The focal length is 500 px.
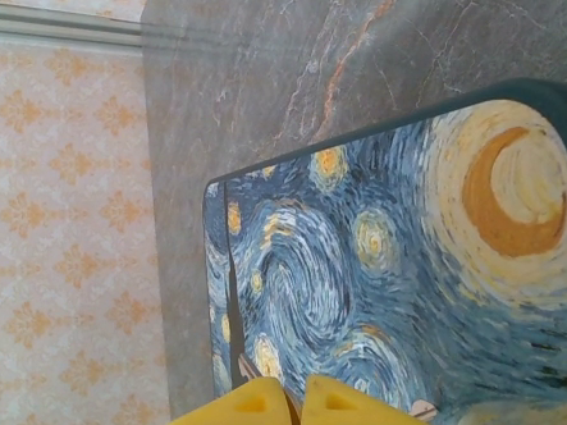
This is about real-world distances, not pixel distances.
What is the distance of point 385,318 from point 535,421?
3.8 centimetres

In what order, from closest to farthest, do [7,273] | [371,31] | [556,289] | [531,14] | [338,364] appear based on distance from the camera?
[556,289] < [338,364] < [531,14] < [371,31] < [7,273]

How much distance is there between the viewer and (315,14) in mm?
273

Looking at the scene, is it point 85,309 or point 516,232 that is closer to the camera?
point 516,232

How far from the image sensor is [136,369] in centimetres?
69.8

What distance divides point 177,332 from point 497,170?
1.797 ft

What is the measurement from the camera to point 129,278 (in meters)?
0.71

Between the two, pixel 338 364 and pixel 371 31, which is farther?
pixel 371 31

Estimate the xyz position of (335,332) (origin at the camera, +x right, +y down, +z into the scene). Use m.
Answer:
(0.013, 0.030, 0.123)

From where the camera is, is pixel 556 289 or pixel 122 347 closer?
pixel 556 289

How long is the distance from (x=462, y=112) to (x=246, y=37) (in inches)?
12.08

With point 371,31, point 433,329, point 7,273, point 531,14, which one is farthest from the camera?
point 7,273

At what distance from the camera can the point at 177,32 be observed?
53.1 centimetres

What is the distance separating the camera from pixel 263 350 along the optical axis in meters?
0.17

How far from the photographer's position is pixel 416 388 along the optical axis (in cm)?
9.4

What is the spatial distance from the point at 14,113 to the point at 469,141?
2.394ft

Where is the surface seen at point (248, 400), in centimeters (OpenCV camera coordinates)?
(-0.6, 3.0, 8.1)

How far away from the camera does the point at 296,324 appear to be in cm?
14.3

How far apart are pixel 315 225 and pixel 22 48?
71.4cm

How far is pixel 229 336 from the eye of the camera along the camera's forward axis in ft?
0.63

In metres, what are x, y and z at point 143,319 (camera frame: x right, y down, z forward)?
(-0.197, 0.151, 0.713)

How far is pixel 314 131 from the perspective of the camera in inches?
11.02

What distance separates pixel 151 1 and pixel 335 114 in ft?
1.54
